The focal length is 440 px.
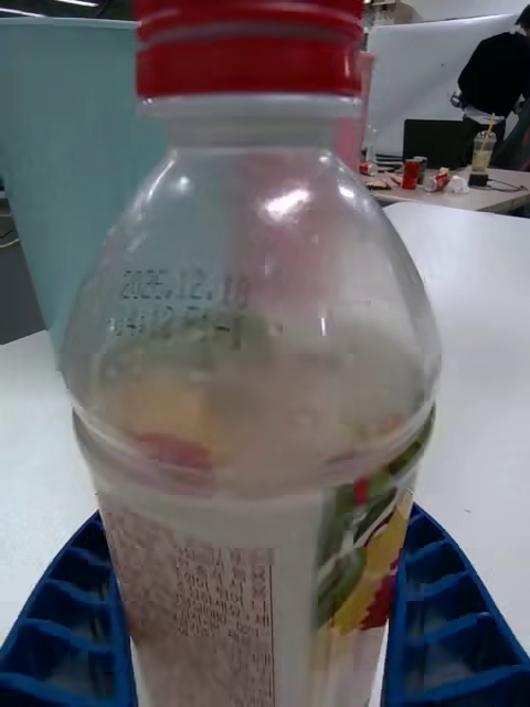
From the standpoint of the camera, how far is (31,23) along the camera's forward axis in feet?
0.679

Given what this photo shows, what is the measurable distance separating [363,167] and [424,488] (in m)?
2.005

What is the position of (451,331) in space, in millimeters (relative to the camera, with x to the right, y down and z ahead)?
(178, -22, 409)

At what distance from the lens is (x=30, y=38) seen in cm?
21.0

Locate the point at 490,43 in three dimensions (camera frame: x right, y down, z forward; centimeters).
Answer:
(175.3, -240.4, 330.6)

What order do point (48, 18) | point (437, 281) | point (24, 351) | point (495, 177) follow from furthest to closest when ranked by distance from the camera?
point (495, 177) > point (437, 281) > point (24, 351) > point (48, 18)

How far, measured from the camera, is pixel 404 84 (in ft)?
17.814

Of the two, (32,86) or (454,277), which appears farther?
(454,277)

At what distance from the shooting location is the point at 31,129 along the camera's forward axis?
0.764 feet

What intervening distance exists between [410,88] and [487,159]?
4.190 meters

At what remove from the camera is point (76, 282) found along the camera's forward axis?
28.1 cm

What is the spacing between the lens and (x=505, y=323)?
1.395ft

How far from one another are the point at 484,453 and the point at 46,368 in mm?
329

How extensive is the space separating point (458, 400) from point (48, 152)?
30.9 centimetres

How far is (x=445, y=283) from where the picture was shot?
1.703 ft

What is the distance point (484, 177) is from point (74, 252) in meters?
1.870

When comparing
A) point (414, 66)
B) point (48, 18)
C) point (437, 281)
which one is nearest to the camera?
point (48, 18)

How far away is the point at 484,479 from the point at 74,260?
280 millimetres

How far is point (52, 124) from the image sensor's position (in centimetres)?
23.0

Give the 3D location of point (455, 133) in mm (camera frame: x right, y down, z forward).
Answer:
(904, -1046, 2018)

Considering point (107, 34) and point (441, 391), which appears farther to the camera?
point (441, 391)

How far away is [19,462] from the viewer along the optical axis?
25.9 cm

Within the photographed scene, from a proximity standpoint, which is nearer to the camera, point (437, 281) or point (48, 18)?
point (48, 18)
